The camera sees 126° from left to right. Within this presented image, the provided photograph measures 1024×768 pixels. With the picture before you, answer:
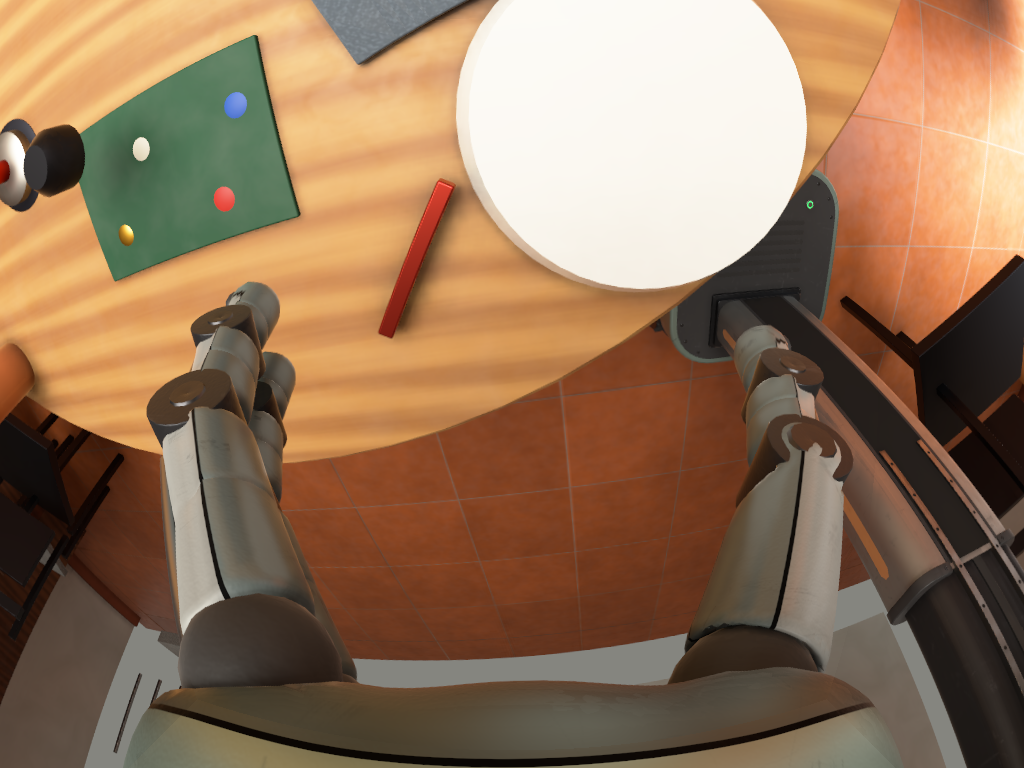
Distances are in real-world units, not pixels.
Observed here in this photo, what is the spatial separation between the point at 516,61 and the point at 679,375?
1205 mm

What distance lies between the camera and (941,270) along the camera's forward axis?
1.111m

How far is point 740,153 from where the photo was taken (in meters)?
0.296

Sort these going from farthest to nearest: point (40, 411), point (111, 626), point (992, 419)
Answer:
point (111, 626), point (40, 411), point (992, 419)

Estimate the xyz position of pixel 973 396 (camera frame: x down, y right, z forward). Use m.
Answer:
(0.034, 1.238, 0.814)

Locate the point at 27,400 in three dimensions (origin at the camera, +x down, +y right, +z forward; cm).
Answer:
(7.8, -227.6, 133.9)

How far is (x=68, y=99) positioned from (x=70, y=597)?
3.599m

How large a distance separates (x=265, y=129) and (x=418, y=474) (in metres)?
1.361

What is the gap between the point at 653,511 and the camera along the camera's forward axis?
5.564 ft

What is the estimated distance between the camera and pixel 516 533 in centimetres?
174.2

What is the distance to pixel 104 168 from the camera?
0.284 m

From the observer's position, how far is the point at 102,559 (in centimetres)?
206.2

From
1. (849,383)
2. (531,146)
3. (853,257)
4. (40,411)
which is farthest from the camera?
(40,411)

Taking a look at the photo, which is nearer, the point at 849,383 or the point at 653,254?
the point at 653,254

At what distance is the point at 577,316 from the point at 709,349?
0.718 m

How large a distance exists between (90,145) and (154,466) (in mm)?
1787

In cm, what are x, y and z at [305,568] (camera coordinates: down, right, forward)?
(3.3, -3.7, 7.4)

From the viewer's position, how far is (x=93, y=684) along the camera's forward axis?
185.0cm

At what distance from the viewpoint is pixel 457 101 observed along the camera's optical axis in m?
0.285

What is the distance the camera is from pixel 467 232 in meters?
0.355

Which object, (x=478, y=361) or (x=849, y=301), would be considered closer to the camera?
(x=478, y=361)

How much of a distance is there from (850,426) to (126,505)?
8.955ft

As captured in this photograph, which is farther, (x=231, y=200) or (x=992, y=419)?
(x=992, y=419)
